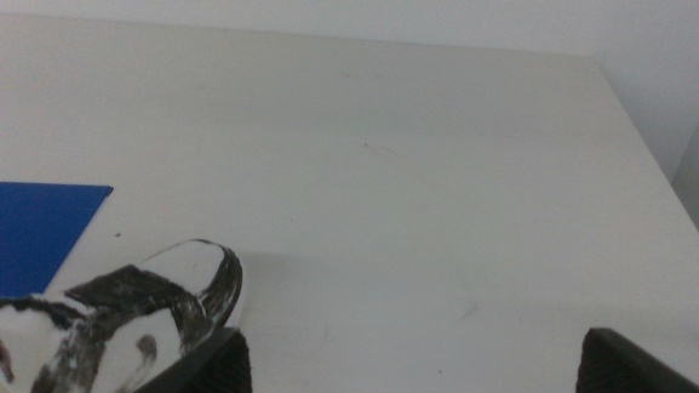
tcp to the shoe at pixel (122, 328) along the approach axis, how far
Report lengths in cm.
Roughly 8.9 cm.
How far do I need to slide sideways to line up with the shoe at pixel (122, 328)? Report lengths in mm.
Roughly 111 mm to the left for the shoe at pixel (122, 328).
